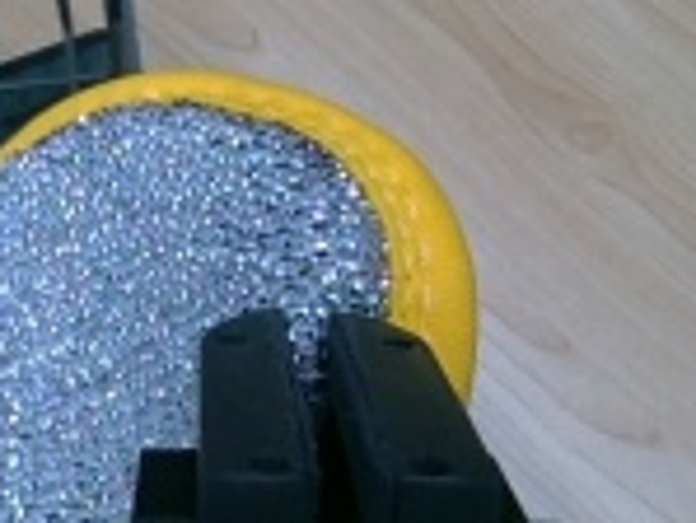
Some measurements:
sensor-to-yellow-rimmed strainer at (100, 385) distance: 122 millimeters
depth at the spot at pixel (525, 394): 276 millimeters
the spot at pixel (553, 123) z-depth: 323 millimeters
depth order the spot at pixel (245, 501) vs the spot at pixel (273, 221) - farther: The spot at pixel (273, 221)
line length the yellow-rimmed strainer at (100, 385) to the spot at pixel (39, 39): 223 millimeters
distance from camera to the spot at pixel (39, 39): 318 millimeters
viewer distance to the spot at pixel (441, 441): 83 millimeters
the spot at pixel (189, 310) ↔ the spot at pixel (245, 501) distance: 49 millimeters
